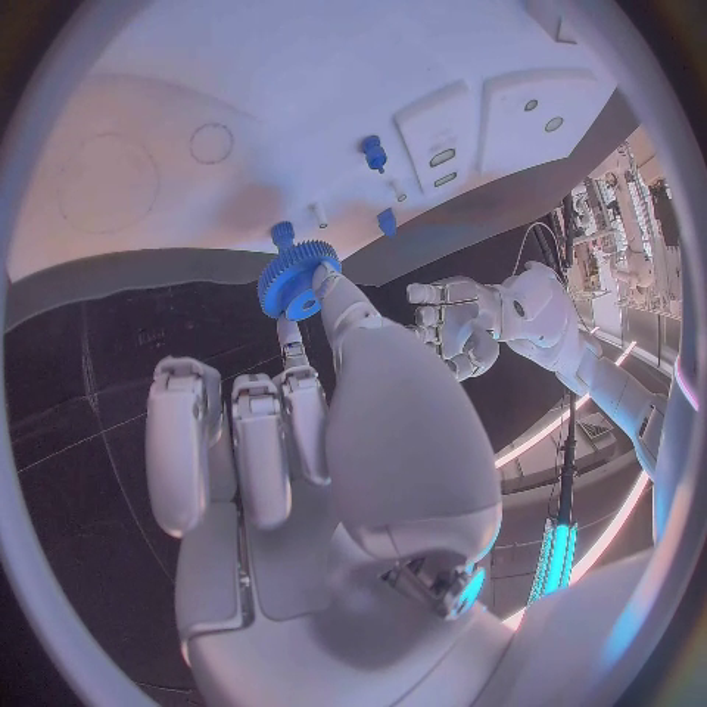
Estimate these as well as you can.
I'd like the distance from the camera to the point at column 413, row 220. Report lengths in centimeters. 26.4
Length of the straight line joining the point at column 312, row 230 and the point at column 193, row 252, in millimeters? 127
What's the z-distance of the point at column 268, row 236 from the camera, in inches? 7.1
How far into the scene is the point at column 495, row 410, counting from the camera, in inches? 36.6
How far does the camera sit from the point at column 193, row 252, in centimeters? 14.0
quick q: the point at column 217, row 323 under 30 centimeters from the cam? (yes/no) no
